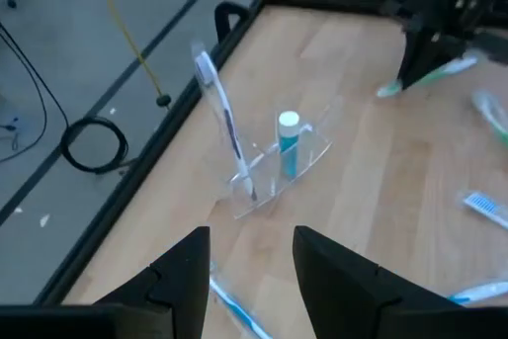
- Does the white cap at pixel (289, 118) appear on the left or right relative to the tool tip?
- right
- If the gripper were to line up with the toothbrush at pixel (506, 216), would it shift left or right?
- right
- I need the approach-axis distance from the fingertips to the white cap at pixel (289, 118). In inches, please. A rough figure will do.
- 10 in
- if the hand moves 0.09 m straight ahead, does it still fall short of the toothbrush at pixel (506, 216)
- yes
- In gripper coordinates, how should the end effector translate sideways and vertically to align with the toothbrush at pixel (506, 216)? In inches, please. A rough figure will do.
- 12 in to the right and 4 in down
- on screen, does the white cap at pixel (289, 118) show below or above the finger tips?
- above
